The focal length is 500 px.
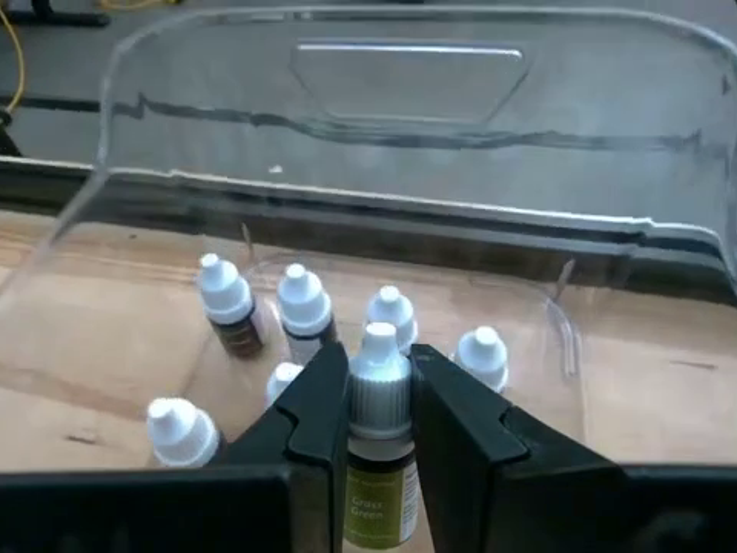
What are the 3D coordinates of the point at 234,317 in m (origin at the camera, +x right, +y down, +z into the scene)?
(-0.048, 0.014, 0.173)

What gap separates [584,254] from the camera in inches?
8.16

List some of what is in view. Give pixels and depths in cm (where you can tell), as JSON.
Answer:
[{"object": "clear bin", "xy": [418, 231]}, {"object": "food coloring bottle", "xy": [378, 438], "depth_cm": 9.2}]

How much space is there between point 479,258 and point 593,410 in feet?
0.239

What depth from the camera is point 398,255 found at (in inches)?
8.80

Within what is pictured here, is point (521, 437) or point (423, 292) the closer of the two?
point (521, 437)

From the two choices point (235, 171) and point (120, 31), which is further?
point (120, 31)

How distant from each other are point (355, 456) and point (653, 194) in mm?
202

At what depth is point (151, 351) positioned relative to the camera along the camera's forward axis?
20.2 cm

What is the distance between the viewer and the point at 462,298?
211 mm

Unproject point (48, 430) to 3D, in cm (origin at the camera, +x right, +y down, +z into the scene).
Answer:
(-12.3, 5.9, 18.2)

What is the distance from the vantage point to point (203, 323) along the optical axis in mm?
210

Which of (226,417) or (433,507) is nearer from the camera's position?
(433,507)

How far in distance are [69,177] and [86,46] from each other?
254.3cm

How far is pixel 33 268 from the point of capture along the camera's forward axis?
235mm

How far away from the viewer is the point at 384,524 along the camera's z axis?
0.101 meters

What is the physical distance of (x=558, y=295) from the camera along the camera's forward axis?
0.211m

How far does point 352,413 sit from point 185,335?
13.6 centimetres
